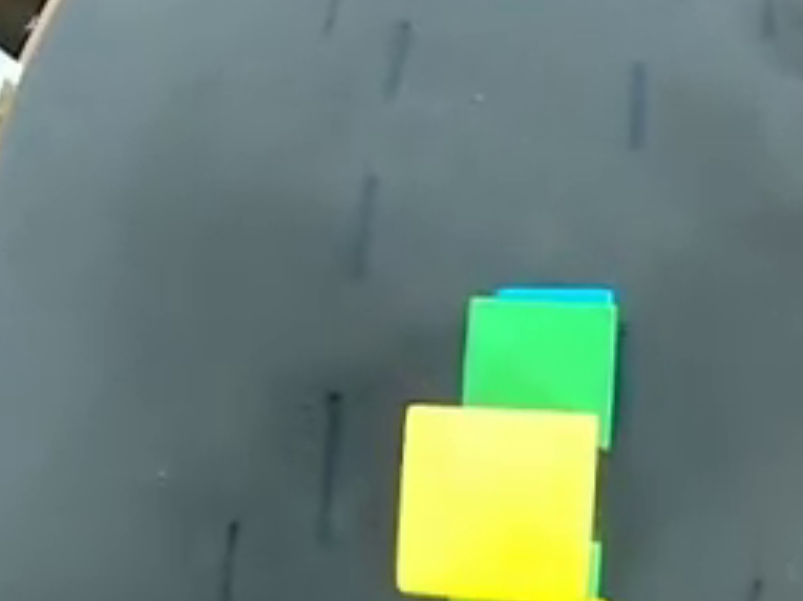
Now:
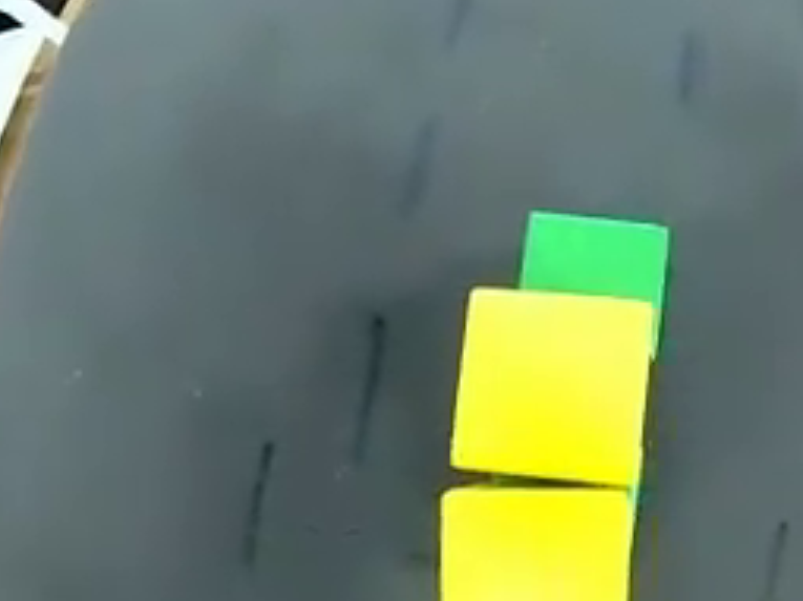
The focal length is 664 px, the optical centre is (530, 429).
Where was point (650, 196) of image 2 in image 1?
[601, 246]
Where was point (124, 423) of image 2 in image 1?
[91, 504]
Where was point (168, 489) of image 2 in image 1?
[140, 569]
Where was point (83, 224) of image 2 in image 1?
[36, 300]
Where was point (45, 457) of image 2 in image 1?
[19, 538]
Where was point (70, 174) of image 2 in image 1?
[20, 247]
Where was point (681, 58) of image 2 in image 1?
[631, 95]
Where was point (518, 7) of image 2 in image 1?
[458, 50]
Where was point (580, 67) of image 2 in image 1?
[526, 112]
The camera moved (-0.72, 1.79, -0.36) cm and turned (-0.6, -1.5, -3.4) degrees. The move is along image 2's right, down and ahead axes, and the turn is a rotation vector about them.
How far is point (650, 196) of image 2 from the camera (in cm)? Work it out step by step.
In image 1: (601, 246)
Lens distortion: too large to triangulate
Depth ≈ 19.5 cm
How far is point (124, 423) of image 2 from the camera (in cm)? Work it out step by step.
In image 1: (91, 504)
Lens distortion: too large to triangulate
Depth ≈ 21.1 cm
